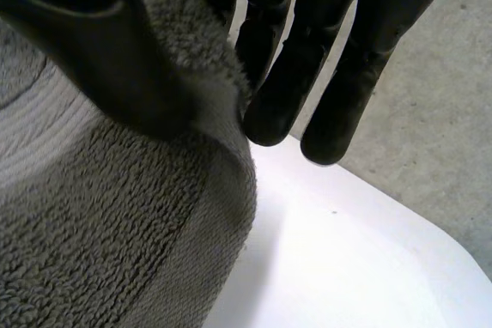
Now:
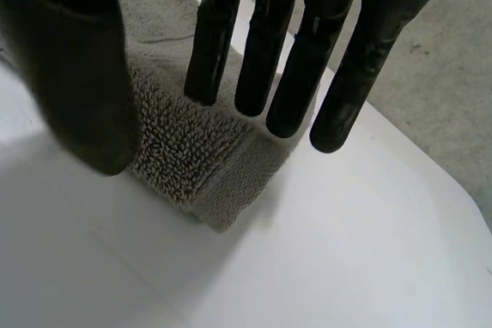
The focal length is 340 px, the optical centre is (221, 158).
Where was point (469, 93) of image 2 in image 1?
[428, 129]
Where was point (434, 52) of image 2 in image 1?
[380, 92]
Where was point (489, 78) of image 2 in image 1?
[445, 111]
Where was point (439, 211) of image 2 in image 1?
[439, 296]
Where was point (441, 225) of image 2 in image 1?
[450, 323]
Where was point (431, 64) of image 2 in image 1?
[381, 105]
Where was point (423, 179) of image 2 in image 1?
[407, 246]
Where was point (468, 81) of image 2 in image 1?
[424, 117]
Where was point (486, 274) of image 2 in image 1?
out of view
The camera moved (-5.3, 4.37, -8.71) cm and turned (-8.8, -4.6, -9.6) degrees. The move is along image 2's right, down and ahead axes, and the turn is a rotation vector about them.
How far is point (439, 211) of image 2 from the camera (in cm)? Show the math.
In image 1: (439, 296)
Lens distortion: small
With the camera's turn undone = (439, 296) rotated by (8.8, 4.6, 9.6) degrees = (443, 280)
Parallax in y = 280 - 211 = 69 px
Pixels from centre = 280 - 158 = 122 px
Depth = (focal length * move down - pixels from centre * move ahead) / parallax = (340 * 4.37 - 122 * (-8.71)) / 69 = (1485.8 - (-1062.62)) / 69 = 2548.42 / 69 = 36.9 cm
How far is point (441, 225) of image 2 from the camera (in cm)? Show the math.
In image 1: (450, 323)
Lens distortion: small
With the camera's turn undone = (450, 323) rotated by (8.8, 4.6, 9.6) degrees = (447, 306)
Parallax in y = 306 - 225 = 81 px
Pixels from centre = 306 - 158 = 148 px
Depth = (focal length * move down - pixels from centre * move ahead) / parallax = (340 * 4.37 - 148 * (-8.71)) / 81 = (1485.8 - (-1289.08)) / 81 = 2774.88 / 81 = 34.3 cm
